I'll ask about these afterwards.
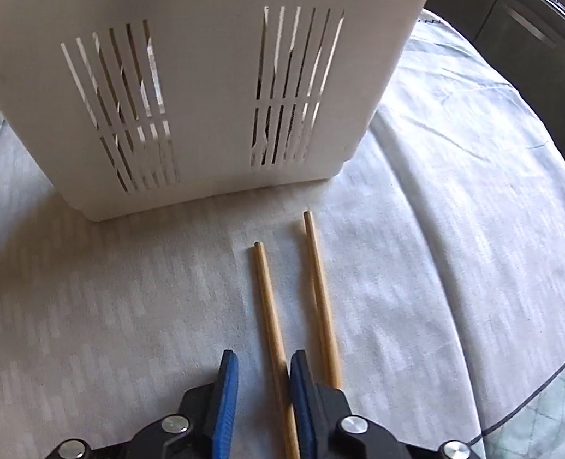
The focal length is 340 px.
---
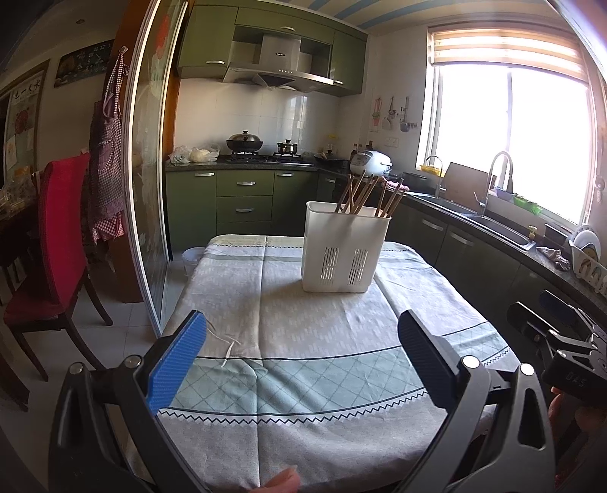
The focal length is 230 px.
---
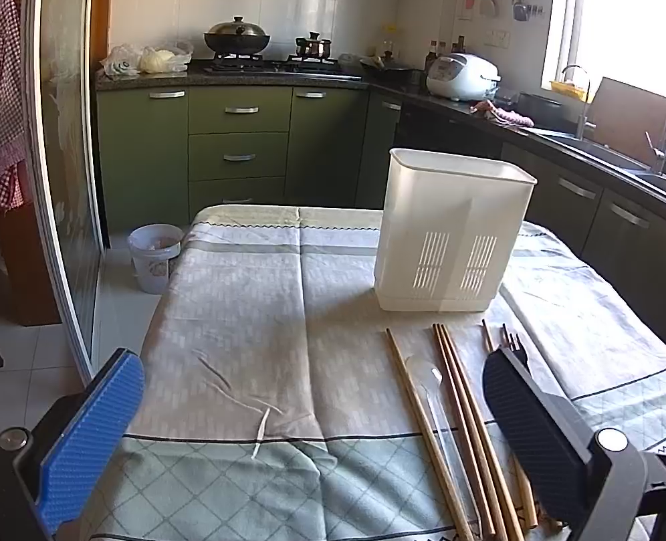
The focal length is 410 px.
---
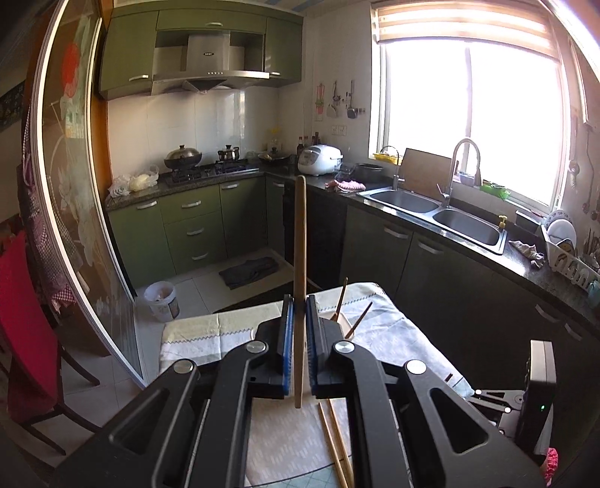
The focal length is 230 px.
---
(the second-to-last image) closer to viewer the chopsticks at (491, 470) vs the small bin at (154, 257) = chopsticks
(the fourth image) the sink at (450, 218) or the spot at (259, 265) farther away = spot at (259, 265)
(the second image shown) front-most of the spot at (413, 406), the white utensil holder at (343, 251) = spot at (413, 406)
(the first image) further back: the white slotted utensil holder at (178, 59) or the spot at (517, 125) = spot at (517, 125)
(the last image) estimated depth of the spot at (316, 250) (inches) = 60.8
